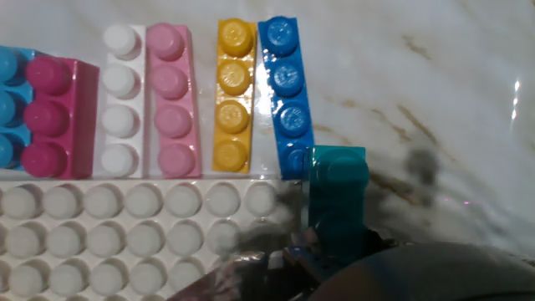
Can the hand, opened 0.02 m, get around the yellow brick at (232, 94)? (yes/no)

no

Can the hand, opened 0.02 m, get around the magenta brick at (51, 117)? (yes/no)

no

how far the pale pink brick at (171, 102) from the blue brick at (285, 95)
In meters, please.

0.096 m

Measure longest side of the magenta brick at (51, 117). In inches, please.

3.6 in

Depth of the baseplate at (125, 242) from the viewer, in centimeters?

31.2 cm

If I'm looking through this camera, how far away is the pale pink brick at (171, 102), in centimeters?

31.3 cm

